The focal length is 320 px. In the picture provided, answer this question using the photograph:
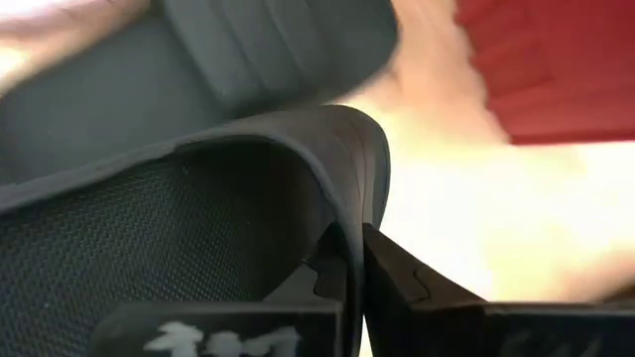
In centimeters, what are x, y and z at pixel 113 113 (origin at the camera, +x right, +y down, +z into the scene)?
(-12.2, -4.0, 19.0)

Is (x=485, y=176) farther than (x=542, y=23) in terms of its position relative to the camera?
Yes

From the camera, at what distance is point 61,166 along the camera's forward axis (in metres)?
0.186

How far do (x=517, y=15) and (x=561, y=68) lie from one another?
0.120 feet

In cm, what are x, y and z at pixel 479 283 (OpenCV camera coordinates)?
(11.8, 7.6, 23.4)

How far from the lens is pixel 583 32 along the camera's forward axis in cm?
14.7

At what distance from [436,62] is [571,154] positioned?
12.2cm

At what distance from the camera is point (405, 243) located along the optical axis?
0.225 meters

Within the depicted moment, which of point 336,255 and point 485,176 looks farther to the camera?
point 485,176

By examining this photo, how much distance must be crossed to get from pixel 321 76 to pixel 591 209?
0.733ft

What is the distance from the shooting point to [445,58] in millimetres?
220

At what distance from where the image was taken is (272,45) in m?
0.194

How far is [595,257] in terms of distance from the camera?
9.52 inches

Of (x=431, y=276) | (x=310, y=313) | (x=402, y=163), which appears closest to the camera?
(x=310, y=313)

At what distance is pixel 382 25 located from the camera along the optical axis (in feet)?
0.673

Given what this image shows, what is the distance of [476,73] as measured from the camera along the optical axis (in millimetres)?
222

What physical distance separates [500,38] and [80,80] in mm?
250
